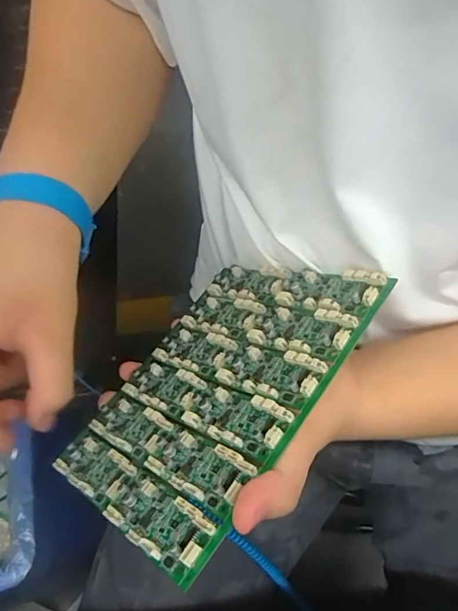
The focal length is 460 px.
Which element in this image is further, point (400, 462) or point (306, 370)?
point (400, 462)

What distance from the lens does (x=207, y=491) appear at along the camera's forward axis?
8.37 inches

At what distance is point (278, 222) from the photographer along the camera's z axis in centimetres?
29.0

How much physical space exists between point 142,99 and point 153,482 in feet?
0.908

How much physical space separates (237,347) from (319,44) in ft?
0.523

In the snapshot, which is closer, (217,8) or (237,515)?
(237,515)

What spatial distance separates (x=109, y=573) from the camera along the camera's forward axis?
15.00 inches

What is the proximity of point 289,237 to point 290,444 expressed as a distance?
5.27 inches

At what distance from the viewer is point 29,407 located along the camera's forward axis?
261 millimetres

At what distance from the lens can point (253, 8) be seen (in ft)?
0.707

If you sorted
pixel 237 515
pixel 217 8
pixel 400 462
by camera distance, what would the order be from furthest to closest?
pixel 400 462
pixel 217 8
pixel 237 515

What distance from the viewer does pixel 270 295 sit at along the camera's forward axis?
310 millimetres

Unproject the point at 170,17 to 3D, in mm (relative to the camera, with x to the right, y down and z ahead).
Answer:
(-29, -146, 263)

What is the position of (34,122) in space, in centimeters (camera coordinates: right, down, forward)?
(-12.5, -11.5, 32.4)

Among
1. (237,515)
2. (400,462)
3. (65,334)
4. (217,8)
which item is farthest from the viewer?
(400,462)

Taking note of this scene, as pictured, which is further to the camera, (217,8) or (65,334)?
(65,334)

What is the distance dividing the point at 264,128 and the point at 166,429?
0.172 metres

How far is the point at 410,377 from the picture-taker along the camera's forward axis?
0.254 m

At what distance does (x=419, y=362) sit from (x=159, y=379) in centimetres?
16.4

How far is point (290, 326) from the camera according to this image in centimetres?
27.6

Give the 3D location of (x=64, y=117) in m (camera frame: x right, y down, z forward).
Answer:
(-0.109, -0.121, 0.331)

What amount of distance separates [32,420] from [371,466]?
0.805 ft

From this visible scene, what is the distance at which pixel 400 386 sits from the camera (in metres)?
0.250
